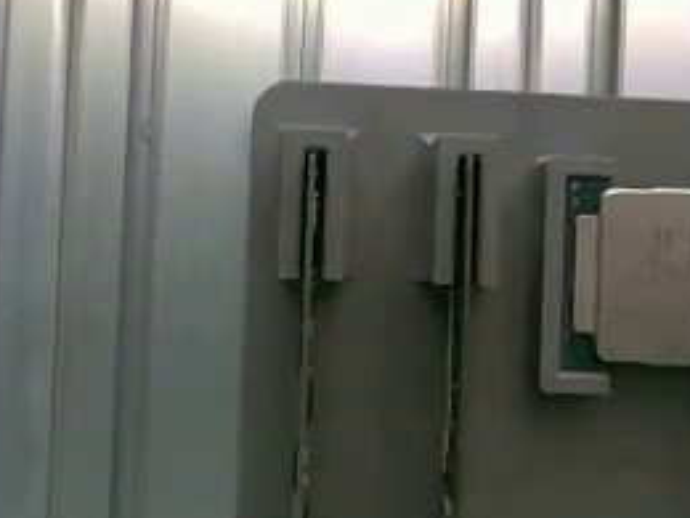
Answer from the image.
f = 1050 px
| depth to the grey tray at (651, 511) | 10.5 inches. |
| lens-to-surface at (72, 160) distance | 10.5 inches. |
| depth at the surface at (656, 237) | 10.0 inches. |
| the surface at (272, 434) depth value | 10.4 inches. |
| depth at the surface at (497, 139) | 9.5 inches. |
